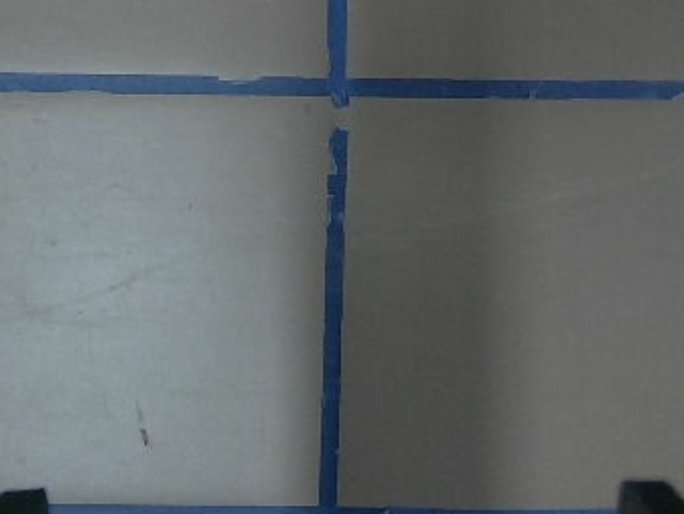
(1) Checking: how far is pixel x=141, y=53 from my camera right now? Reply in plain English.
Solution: 47.3 cm.
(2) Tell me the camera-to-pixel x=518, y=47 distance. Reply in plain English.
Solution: Estimated at 49.2 cm.
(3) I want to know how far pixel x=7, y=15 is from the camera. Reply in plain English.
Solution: Maybe 46.1 cm.
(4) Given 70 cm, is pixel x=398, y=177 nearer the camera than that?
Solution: yes
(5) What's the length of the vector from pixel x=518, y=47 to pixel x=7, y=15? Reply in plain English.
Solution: The distance is about 26.8 cm.
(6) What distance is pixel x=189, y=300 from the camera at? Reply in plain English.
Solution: Looks like 50.5 cm.
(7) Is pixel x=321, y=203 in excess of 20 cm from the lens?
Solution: yes
